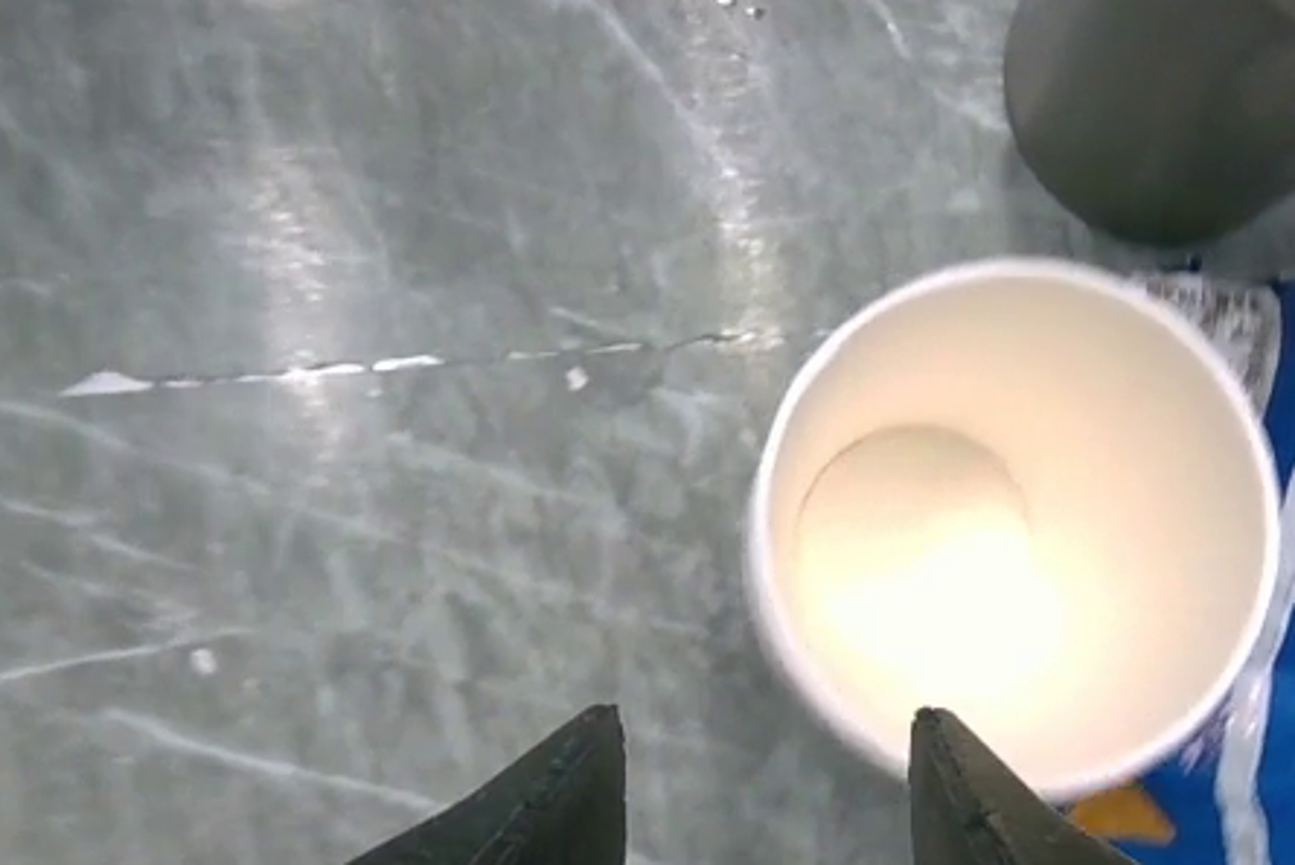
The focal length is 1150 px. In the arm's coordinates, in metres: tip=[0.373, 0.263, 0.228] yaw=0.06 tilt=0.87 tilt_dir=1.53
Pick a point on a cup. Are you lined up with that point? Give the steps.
Cup: pixel (1011, 528)
Going straight down, the gripper lands at: (716, 644)
Gap right in the picture: about 0.072 m
Gap up in the picture: about 0.034 m
Picture right, in the arm's axes = (cos(yaw), sin(yaw)) = (cos(0.06), sin(0.06)) = (0.998, 0.060)
Picture up, in the arm's axes = (-sin(yaw), cos(yaw)) = (-0.060, 0.998)
Move = gap right * picture right + gap up * picture up = 0.072 * (0.998, 0.060) + 0.034 * (-0.060, 0.998) = (0.070, 0.038) m
Target = tip + move = (0.373, 0.263) + (0.070, 0.038) = (0.443, 0.301) m
Length of the move = sqrt(0.070^2 + 0.038^2) = 0.080 m
Lined up (within 0.02 m)? 0.080 >= 0.02, so no
